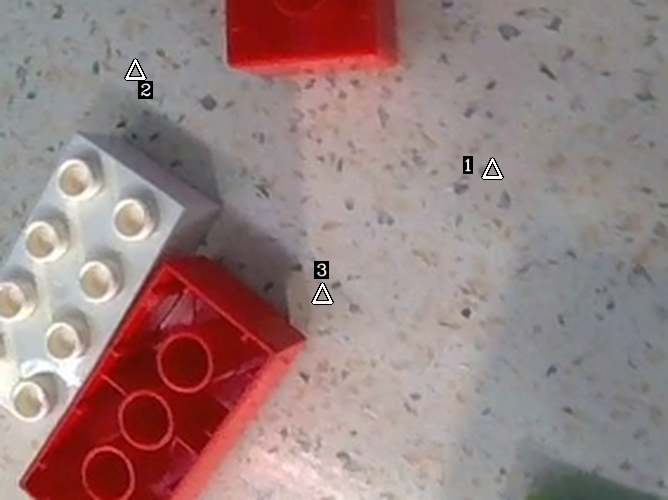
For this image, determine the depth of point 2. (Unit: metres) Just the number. 0.222
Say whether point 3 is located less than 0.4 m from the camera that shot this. Yes
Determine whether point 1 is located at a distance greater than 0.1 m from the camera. Yes
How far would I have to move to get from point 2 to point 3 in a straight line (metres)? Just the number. 0.070
